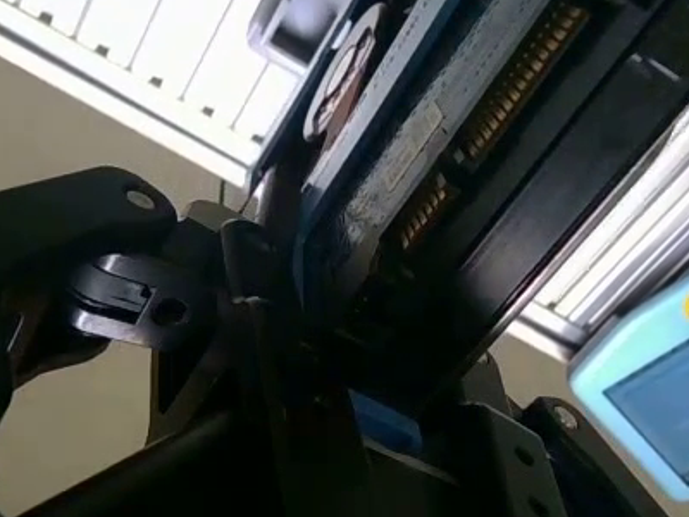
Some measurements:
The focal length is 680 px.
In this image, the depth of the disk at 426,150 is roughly 10 centimeters.
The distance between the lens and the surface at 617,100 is 9 centimeters.
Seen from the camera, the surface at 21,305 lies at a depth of 8 centimeters.
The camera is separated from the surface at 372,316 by 11 centimeters.
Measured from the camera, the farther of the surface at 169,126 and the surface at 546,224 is the surface at 169,126.
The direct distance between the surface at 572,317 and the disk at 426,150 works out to 51 centimeters.
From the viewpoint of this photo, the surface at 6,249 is 8 centimeters away.
